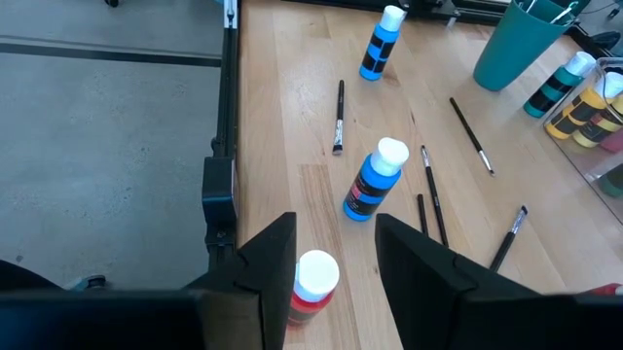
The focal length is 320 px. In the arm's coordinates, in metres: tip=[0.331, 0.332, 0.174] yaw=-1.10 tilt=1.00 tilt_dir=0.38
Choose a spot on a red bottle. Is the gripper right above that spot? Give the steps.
Red bottle: at (316, 277)
Where the gripper would land: (305, 300)
Error right in the image ≈ 0.005 m
Error up in the image ≈ 0.011 m
Image right, in the arm's axes = (cos(yaw), sin(yaw)) = (cos(-1.10), sin(-1.10)) = (0.454, -0.891)
Image up, in the arm's axes = (-sin(yaw), cos(yaw)) = (0.891, 0.454)
Move = error right × image right + error up × image up = 0.005 × (0.454, -0.891) + 0.011 × (0.891, 0.454) = (0.012, 0.001) m
Target = tip + move = (0.331, 0.332) + (0.012, 0.001) = (0.343, 0.333) m
Length of the move = √(0.012² + 0.001²) = 0.012 m
Lined up (within 0.02 m)? 0.012 < 0.02, so yes
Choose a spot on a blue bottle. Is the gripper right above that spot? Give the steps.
Blue bottle: at (377, 178)
Where the gripper would land: (305, 300)
Error right in the image ≈ 0.064 m
Error up in the image ≈ 0.108 m
Image right, in the arm's axes = (cos(yaw), sin(yaw)) = (cos(-1.10), sin(-1.10)) = (0.454, -0.891)
Image up, in the arm's axes = (-sin(yaw), cos(yaw)) = (0.891, 0.454)
Move = error right × image right + error up × image up = 0.064 × (0.454, -0.891) + 0.108 × (0.891, 0.454) = (0.125, -0.008) m
Target = tip + move = (0.331, 0.332) + (0.125, -0.008) = (0.456, 0.324) m
Length of the move = √(0.125² + (-0.008)²) = 0.125 m
Lined up (within 0.02 m)? 0.125 ≥ 0.02, so no
